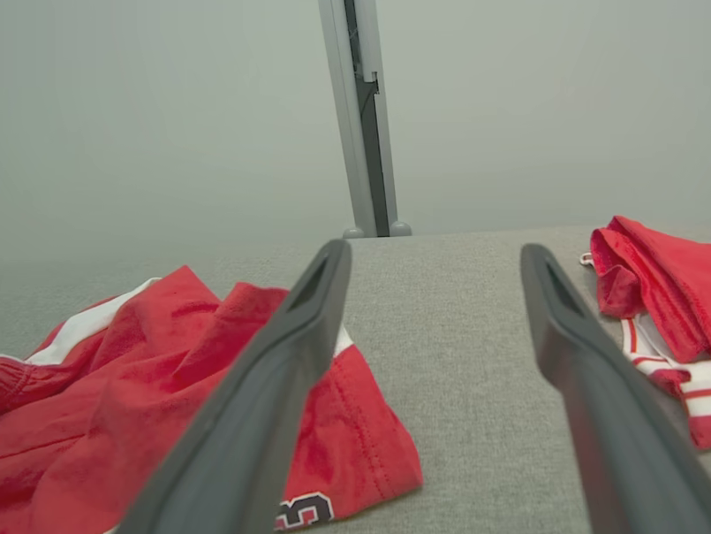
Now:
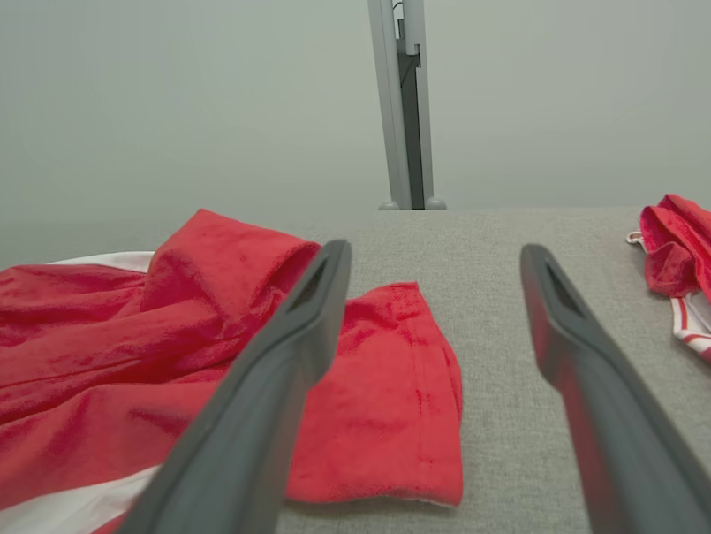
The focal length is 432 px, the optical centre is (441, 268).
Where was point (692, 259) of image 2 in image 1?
[638, 281]
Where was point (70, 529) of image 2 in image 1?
out of view
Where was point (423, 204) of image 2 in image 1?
[388, 229]
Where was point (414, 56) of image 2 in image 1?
[372, 83]
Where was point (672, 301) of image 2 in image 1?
[622, 323]
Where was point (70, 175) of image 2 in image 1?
[20, 212]
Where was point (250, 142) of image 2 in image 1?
[208, 173]
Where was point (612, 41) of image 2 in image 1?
[563, 65]
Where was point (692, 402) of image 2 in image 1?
hidden
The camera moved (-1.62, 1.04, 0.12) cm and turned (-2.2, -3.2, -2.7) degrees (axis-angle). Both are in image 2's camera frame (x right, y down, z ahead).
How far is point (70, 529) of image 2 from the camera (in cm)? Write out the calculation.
Same point in image 1: out of view, so can't triangulate
Depth: about 17.1 cm
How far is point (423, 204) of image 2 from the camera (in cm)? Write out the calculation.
Same point in image 1: (388, 229)
Lens distortion: small
Corrected for the turn = (388, 229) rotated by (2.2, 3.2, 2.7) degrees = (414, 211)
Disparity in x = 414 - 423 = -9 px, too small to triangulate
Depth: about 83.2 cm
